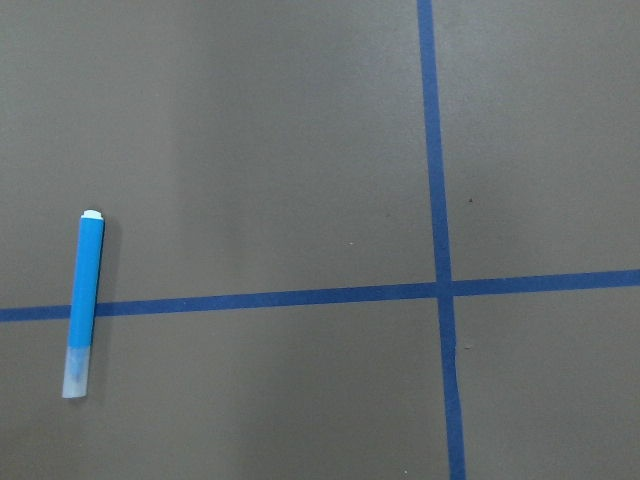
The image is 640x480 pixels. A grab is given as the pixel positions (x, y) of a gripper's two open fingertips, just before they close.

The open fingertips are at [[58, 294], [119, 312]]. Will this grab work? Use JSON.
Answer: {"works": true}

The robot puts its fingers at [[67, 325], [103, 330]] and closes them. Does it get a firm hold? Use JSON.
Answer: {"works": true}

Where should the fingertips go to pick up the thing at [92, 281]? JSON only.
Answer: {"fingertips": [[66, 300], [111, 306]]}

